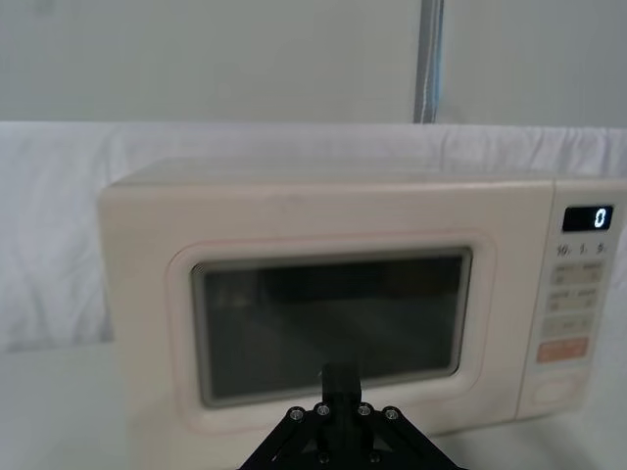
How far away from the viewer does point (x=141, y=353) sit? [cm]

27.7 centimeters

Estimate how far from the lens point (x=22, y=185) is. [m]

0.540 meters

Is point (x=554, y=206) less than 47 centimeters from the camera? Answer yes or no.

yes

